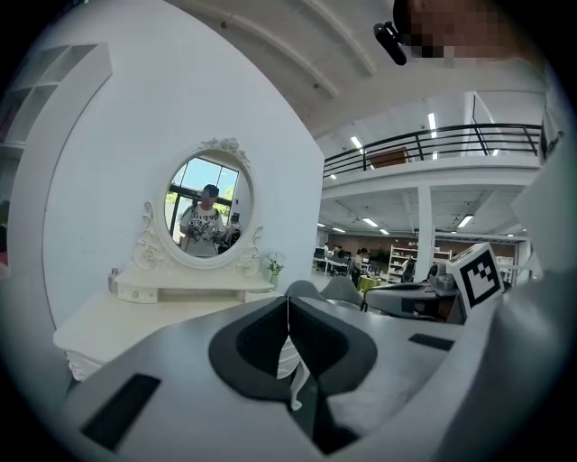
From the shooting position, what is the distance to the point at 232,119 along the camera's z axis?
0.650 metres

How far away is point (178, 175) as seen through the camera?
1.719 ft

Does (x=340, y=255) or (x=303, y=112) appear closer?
(x=303, y=112)

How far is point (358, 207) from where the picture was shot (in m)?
3.997

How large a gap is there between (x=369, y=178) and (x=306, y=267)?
2653 millimetres

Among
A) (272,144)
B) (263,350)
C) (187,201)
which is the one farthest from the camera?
(272,144)

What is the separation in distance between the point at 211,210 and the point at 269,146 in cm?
57.9

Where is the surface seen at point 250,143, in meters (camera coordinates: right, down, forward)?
(-0.241, -0.549, 0.747)

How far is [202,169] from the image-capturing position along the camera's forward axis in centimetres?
59.7

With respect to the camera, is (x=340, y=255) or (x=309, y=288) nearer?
(x=309, y=288)

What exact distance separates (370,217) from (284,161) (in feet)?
15.786

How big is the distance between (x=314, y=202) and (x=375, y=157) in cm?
283.5

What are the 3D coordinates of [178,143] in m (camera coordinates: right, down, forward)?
(-0.545, -0.429, 0.492)

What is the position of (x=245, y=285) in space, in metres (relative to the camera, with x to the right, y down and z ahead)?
(-0.222, 0.282, 0.655)

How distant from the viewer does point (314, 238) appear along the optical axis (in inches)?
48.34

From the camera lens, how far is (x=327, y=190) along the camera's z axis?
144.01 inches

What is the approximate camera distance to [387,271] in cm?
580.5

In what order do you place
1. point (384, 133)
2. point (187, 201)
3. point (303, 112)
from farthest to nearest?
point (303, 112) → point (384, 133) → point (187, 201)

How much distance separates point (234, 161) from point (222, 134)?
17.8cm

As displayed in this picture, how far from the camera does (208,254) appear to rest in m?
0.639

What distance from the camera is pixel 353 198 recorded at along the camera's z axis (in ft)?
10.900

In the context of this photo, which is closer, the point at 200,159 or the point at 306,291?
the point at 200,159

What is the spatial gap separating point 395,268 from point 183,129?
8.289 m
